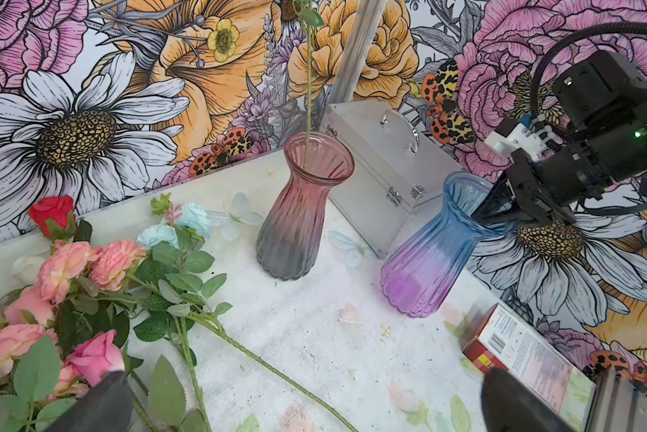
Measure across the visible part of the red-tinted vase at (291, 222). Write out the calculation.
Real size ≈ 22.7 cm
Opposite edges: (270, 274), (328, 136)
Apparent size = √((328 - 270)² + (274 - 136)²) = 150 px
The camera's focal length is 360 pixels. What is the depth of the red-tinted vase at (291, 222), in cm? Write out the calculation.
Distance from the camera = focal length × real size / apparent size = 360 × 22.7 / 150 = 54.5 cm
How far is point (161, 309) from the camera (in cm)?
45.6
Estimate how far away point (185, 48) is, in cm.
54.5
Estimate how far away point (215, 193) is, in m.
0.693
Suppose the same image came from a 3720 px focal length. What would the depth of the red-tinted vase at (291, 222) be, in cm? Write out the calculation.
Distance from the camera = focal length × real size / apparent size = 3720 × 22.7 / 150 = 563.0 cm
